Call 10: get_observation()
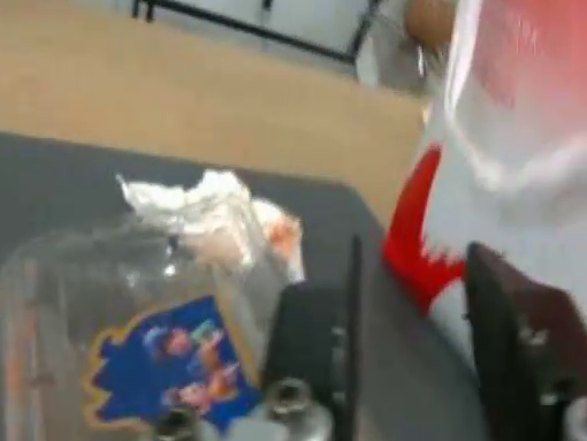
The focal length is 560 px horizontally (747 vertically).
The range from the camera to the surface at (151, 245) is thirty-two centimetres.
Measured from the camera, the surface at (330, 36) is three hundred forty-nine centimetres away.
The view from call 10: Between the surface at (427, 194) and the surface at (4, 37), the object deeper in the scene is the surface at (4, 37).
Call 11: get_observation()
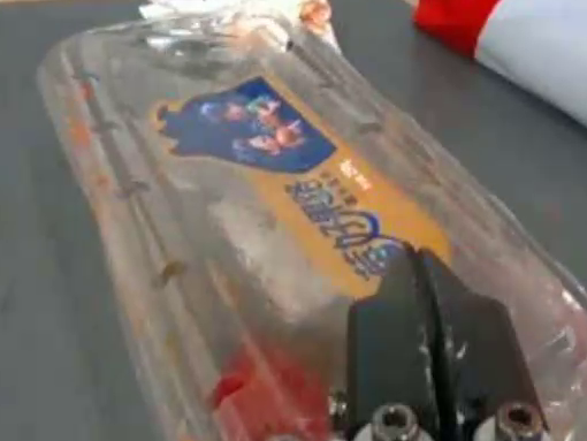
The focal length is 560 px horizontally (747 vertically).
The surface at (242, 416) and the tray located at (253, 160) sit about ten centimetres from each other.
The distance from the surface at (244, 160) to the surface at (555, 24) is seventeen centimetres.
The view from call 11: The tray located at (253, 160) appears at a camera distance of twenty-three centimetres.
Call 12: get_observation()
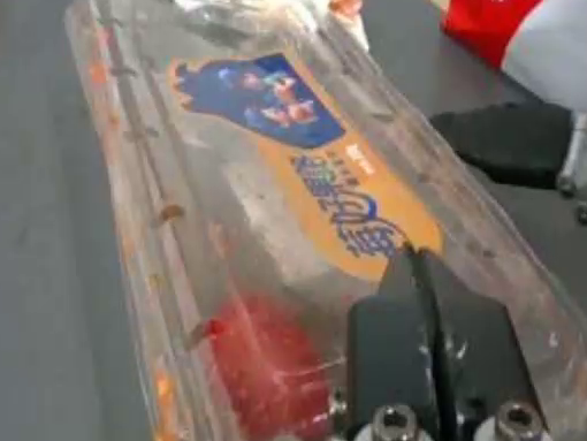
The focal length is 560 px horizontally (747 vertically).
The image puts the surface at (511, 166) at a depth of twenty centimetres.
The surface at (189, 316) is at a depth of sixteen centimetres.
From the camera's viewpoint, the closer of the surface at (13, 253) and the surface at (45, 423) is the surface at (45, 423).
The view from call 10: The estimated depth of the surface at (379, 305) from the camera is thirty-six centimetres.
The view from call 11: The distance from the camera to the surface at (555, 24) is twenty-seven centimetres.
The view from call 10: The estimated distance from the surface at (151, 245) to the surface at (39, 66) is twenty-three centimetres.
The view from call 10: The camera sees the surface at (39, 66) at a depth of forty-eight centimetres.
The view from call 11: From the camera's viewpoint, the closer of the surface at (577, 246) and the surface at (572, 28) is the surface at (577, 246).
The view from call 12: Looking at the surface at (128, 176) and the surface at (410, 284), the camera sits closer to the surface at (410, 284).
